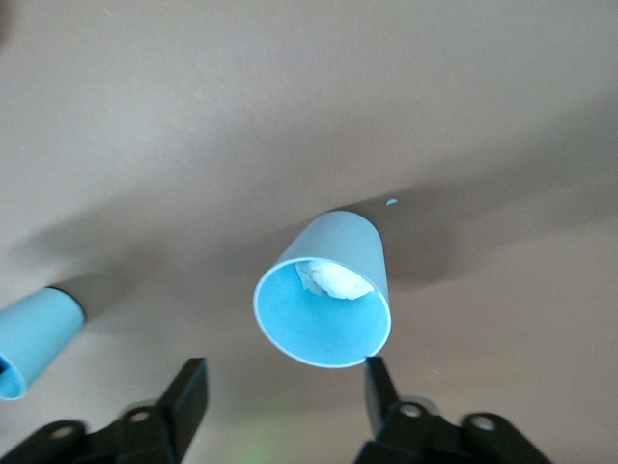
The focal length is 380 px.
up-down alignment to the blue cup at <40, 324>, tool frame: Down: 3.8 cm.
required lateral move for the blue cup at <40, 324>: Left.
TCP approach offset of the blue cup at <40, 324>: 15.9 cm.
